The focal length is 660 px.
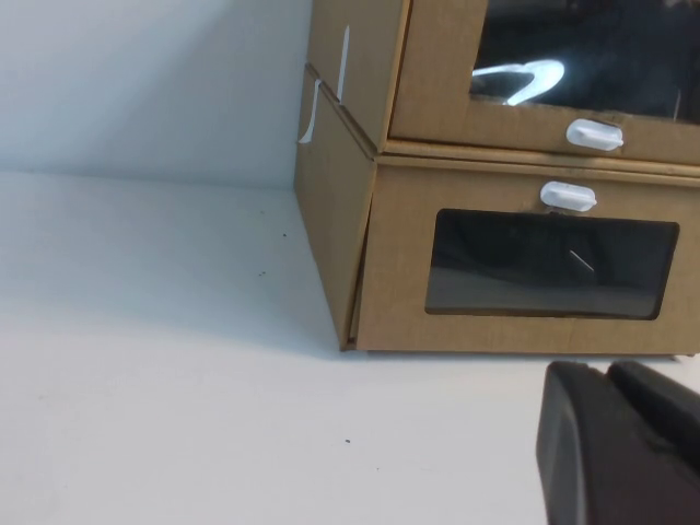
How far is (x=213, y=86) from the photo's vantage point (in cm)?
69.0

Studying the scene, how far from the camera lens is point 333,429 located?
14.86 inches

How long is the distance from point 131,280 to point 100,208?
0.151 meters

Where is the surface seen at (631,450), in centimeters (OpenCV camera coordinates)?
(3.6, 2.2, 8.4)

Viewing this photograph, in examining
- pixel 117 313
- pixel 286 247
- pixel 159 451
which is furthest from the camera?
pixel 286 247

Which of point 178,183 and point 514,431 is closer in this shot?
point 514,431

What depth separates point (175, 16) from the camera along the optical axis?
653 millimetres

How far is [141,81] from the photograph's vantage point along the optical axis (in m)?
0.673

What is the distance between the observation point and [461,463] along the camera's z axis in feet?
1.205

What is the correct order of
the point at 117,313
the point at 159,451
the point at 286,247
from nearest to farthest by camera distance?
the point at 159,451
the point at 117,313
the point at 286,247

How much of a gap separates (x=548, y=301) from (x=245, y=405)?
0.225m

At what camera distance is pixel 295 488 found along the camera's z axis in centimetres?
33.3

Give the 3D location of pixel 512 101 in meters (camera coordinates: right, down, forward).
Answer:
(0.104, -0.105, 0.410)

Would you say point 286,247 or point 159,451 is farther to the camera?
point 286,247

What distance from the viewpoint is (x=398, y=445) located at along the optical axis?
0.372 metres

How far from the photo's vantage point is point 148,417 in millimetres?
366

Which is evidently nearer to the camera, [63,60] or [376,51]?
[376,51]

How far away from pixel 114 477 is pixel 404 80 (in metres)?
0.266

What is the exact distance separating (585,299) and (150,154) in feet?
1.529

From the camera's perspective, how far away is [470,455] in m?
0.374

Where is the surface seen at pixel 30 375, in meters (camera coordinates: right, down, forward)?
(-0.180, 0.060, 0.385)

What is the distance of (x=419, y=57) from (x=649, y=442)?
13.14 inches

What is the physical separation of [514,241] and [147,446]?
0.865 ft
